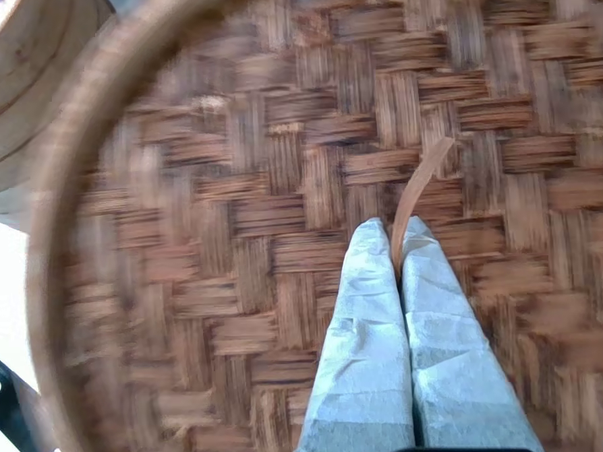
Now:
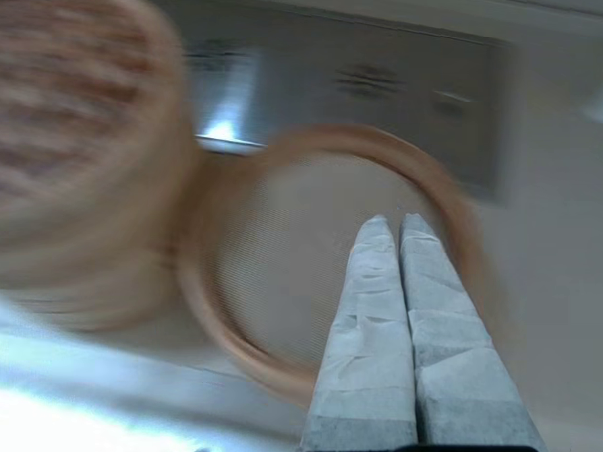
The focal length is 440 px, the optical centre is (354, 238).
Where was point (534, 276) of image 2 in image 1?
out of view
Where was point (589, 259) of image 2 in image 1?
out of view
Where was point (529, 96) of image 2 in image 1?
out of view
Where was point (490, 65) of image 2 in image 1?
out of view
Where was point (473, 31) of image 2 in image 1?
out of view
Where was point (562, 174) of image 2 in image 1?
out of view
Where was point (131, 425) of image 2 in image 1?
out of view
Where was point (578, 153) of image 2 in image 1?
out of view
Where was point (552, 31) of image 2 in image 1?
out of view
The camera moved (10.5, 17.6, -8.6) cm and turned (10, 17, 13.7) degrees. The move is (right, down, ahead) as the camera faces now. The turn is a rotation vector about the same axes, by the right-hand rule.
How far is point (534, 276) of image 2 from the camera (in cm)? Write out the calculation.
Match in image 1: out of view, so can't triangulate
Depth ≈ 57.3 cm
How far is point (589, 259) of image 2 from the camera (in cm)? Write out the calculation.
Match in image 1: out of view, so can't triangulate
Depth ≈ 58.5 cm
